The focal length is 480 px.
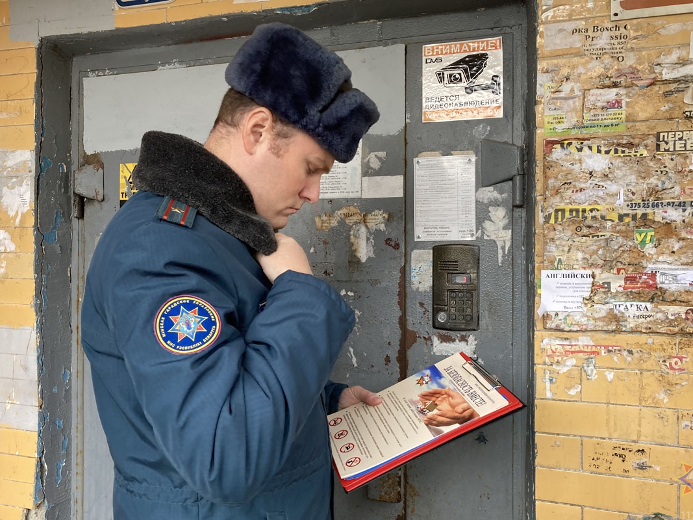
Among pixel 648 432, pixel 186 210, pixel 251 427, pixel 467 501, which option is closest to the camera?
pixel 251 427

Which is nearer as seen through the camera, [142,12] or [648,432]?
[648,432]

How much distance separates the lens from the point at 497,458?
1.72m

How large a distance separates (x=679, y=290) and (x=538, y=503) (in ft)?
2.56

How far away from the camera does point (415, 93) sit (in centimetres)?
177

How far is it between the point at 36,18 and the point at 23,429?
1.73 m

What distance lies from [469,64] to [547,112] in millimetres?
368

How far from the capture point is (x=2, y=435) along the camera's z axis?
2.01 meters

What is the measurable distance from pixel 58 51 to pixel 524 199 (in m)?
2.04

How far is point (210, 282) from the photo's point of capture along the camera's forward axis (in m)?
0.82

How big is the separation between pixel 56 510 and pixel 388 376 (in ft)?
5.20

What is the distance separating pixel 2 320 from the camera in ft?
6.60

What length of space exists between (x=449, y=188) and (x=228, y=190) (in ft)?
3.34

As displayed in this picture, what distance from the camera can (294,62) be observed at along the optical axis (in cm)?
94

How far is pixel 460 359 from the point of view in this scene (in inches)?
56.8

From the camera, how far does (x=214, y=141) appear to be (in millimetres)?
999

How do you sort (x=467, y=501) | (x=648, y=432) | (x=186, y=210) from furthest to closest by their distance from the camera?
1. (x=467, y=501)
2. (x=648, y=432)
3. (x=186, y=210)

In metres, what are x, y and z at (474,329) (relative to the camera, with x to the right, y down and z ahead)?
(0.46, 0.25, 1.72)

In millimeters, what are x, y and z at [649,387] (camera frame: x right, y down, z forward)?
(896, 376, 1432)

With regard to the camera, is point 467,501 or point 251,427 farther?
point 467,501

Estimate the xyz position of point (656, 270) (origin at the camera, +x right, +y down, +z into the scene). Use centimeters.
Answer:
(92, 3, 143)

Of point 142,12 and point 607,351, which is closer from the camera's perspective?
point 607,351

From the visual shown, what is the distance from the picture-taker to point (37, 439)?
6.48ft
